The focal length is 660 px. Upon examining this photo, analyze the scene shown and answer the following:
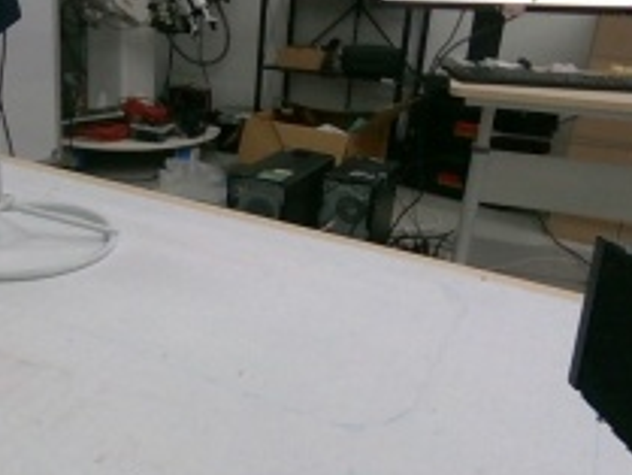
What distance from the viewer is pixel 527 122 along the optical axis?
261.3 centimetres

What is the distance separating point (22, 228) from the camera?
1.464 feet

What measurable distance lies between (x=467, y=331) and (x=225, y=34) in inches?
130.84

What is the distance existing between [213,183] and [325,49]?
881 millimetres

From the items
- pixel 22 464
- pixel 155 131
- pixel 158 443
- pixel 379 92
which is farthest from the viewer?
pixel 379 92

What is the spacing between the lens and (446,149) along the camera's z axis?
114.23 inches

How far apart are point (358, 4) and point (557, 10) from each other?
171.5cm

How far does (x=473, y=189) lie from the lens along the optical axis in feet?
6.097

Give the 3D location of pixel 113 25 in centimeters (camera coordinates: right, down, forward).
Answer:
(-94.0, -98.7, 294.7)

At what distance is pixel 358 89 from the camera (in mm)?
3286

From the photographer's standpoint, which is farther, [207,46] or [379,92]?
[207,46]

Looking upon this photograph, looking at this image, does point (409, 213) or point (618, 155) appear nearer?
point (618, 155)

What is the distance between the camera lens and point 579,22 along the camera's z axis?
2.806 meters

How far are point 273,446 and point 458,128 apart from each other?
271.4 centimetres

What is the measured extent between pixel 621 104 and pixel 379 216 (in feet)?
2.384

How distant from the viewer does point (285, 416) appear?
0.914 feet

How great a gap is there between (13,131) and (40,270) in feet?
7.670

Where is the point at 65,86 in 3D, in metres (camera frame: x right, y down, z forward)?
(-1.161, -0.704, 2.908)

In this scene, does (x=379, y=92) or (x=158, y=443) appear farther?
(x=379, y=92)

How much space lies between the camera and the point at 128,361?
0.990 ft

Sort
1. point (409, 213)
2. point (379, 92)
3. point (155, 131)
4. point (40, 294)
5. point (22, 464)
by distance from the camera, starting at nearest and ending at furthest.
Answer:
point (22, 464) → point (40, 294) → point (409, 213) → point (155, 131) → point (379, 92)

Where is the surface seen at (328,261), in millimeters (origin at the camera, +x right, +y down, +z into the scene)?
(6, 16, 444)

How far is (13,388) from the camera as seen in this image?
26.9 cm
